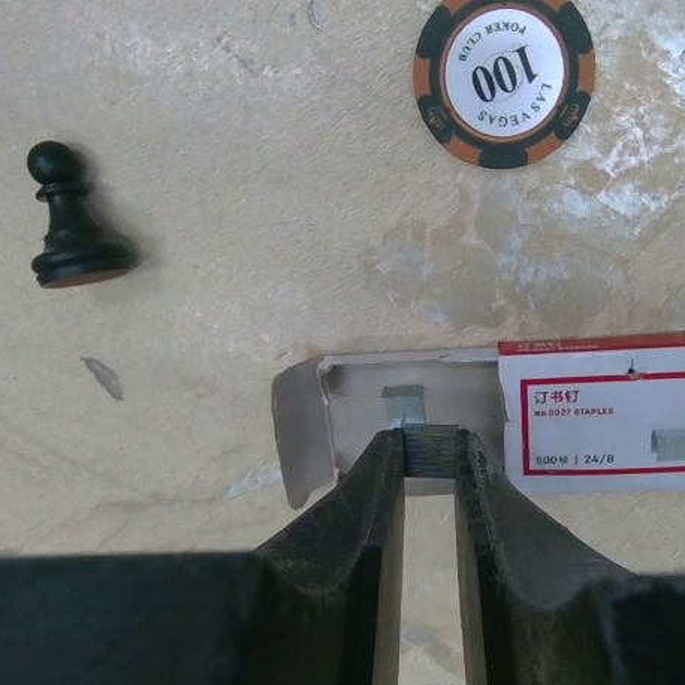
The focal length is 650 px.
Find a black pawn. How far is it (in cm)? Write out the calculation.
Position in the image: (83, 260)
Endpoints: (26, 162), (92, 281)
Span in the image = sqrt((92 - 26)^2 + (281 - 162)^2) = 136 px
Real span: about 3.2 cm
Distance from the camera = focal length * real span / span in the image = 650 * 3.2 / 136 = 15.3 cm
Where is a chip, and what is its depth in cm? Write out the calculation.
Position in the image: (506, 60)
Endpoints: (415, 84), (594, 84)
Span in the image = 594 - 415 = 179 px
Real span: about 3.9 cm
Distance from the camera = focal length * real span / span in the image = 650 * 3.9 / 179 = 14.2 cm
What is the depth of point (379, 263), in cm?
16.0
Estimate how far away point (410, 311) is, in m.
0.164
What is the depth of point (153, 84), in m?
0.149
